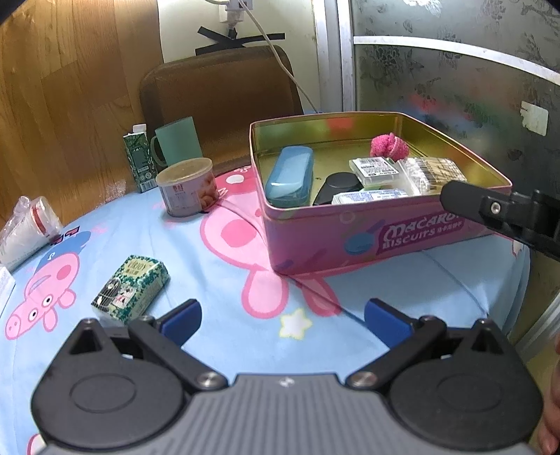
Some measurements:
camera depth of the green carton @ x=140, y=163: 42.3 cm.
pixel x=324, y=252 distance from viewpoint: 22.6 cm.
pixel x=83, y=306 depth: 21.8 cm.
larger camera distance the blue case @ x=291, y=179 or the pink biscuit tin @ x=336, y=238: The blue case.
camera-nearest of the snack can @ x=187, y=187 and the teal cup @ x=177, y=142: The snack can.
deeper object, the green patterned packet @ x=131, y=289 vs pixel x=75, y=199: Pixel x=75, y=199.
depth to pixel x=413, y=58: 42.3 cm.
